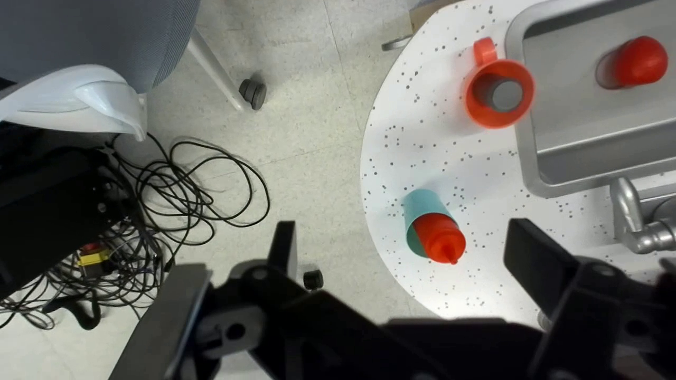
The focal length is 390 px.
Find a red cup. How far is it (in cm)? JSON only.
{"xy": [496, 120], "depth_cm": 33.1}
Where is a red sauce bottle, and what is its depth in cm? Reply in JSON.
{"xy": [441, 237], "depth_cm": 31.7}
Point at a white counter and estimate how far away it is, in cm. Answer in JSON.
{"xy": [402, 151], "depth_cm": 38.7}
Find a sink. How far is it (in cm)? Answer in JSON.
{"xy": [530, 158], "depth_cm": 37.6}
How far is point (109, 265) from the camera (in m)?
1.120
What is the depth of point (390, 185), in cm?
40.2
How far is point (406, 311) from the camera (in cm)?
117.1
